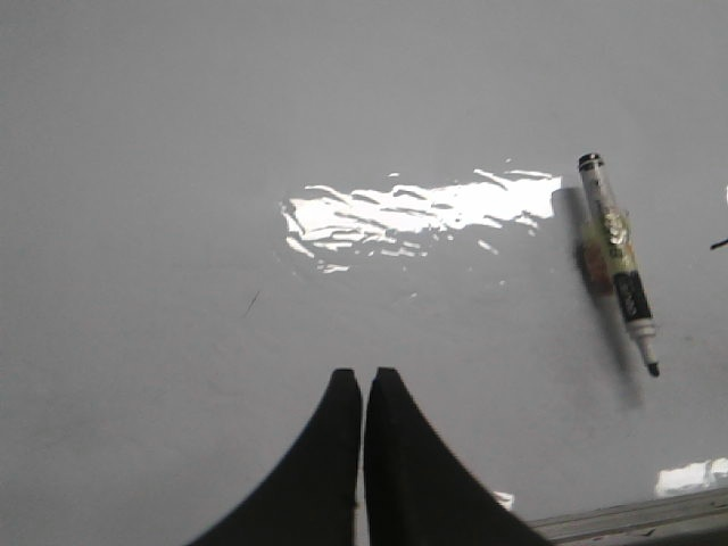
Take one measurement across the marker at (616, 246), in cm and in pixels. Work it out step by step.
Actual size ≈ 12.6 cm
Endpoints: (592, 154), (648, 370)
Size in pixels = √((648 - 592)² + (370 - 154)²) = 223 px
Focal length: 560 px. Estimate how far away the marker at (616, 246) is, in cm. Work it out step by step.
Depth = focal length · actual size / size in pixels = 560 · 12.6 / 223 = 31.6 cm
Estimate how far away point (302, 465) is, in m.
0.08
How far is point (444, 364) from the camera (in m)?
0.29
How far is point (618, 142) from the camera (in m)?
0.37
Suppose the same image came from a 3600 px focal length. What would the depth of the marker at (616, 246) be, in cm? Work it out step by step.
Depth = focal length · actual size / size in pixels = 3600 · 12.6 / 223 = 203.4 cm
